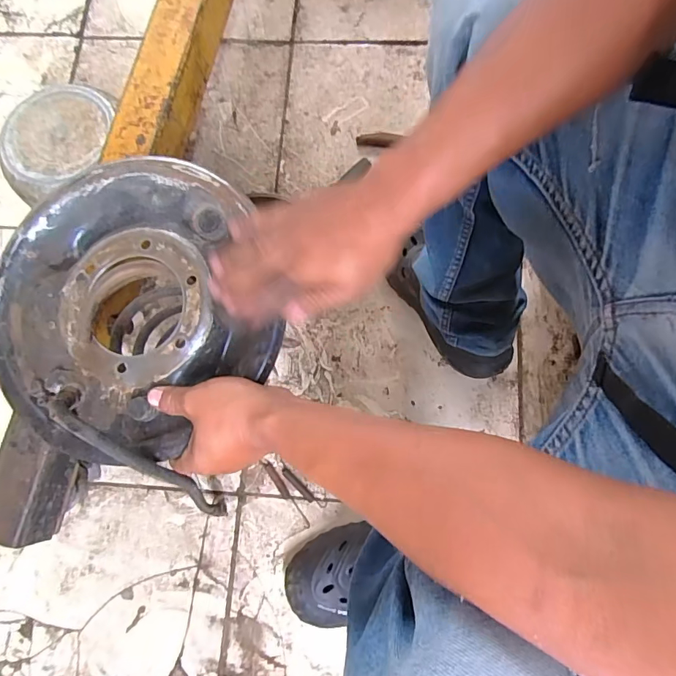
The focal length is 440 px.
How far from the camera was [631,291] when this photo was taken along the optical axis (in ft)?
1.018

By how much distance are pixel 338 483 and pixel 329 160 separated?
2.126ft

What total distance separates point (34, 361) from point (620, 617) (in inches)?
17.79

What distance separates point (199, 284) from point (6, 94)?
739mm

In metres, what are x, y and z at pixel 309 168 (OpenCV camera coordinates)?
(-0.048, -0.290, 0.773)

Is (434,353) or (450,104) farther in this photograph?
(434,353)

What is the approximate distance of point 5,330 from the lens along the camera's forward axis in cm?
40.0

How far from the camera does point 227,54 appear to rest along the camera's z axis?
2.718 feet

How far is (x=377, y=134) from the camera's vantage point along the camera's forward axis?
77.3 cm

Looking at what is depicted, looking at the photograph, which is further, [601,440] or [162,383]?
[162,383]

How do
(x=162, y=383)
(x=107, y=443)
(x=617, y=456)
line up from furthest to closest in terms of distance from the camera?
(x=162, y=383)
(x=107, y=443)
(x=617, y=456)

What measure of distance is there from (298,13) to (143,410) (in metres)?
0.833

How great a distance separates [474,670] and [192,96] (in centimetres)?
73.4

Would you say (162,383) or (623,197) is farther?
(162,383)

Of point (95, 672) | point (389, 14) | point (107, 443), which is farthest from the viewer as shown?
point (389, 14)

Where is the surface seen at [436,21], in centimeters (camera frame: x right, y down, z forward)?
(8.2, -26.4, 37.9)

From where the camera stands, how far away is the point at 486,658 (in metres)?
0.181

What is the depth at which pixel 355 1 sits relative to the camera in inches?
33.85

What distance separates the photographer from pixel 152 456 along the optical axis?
0.365 metres

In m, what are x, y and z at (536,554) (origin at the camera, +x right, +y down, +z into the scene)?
(0.081, 0.089, 0.175)

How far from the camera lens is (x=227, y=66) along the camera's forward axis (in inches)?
32.33

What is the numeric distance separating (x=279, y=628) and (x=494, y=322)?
503 millimetres

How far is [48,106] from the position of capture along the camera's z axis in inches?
26.05
